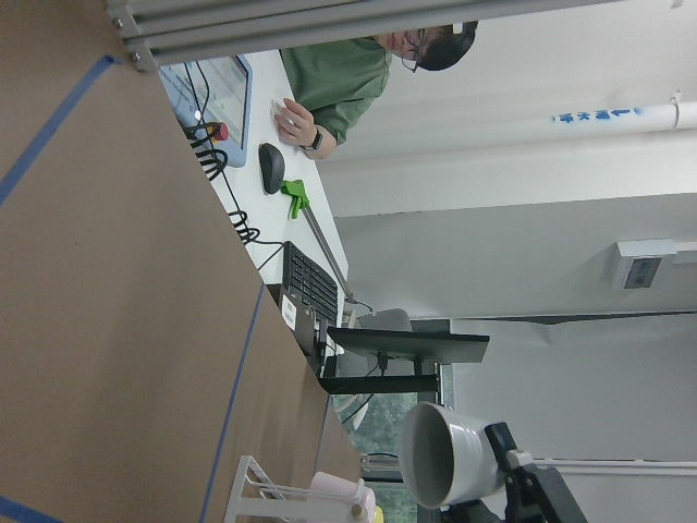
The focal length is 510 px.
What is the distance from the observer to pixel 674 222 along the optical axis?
2288 millimetres

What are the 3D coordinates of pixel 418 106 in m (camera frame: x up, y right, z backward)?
(0.849, 0.374, -2.719)

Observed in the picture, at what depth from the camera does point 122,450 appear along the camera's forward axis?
0.47m

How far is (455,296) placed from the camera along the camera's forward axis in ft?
9.51

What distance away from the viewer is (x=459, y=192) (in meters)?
2.38

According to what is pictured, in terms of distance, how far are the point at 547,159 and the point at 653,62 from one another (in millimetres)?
700

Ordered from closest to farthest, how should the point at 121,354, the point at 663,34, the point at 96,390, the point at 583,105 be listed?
1. the point at 96,390
2. the point at 121,354
3. the point at 663,34
4. the point at 583,105

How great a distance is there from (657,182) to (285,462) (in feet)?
6.84

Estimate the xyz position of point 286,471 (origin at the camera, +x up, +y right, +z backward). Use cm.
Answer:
(-38.1, -11.4, -93.2)

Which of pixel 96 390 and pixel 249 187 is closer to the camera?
pixel 96 390

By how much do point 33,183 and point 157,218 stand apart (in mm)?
165

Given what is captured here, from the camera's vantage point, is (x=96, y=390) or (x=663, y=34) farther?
(x=663, y=34)

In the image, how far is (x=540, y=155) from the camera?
2432mm

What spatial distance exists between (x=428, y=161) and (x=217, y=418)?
2082 millimetres

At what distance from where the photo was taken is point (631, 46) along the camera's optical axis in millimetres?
2366

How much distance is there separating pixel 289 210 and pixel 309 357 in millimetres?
395

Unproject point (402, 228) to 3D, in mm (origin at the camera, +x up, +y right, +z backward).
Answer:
(178, 262, -2489)

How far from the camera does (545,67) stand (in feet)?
8.17

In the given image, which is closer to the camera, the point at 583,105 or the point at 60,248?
the point at 60,248

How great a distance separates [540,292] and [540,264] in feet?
0.85

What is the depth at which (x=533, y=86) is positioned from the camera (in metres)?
2.58

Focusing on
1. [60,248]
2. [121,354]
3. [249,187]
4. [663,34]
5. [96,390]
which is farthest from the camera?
[663,34]

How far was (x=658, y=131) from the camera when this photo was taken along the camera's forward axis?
7.518 ft
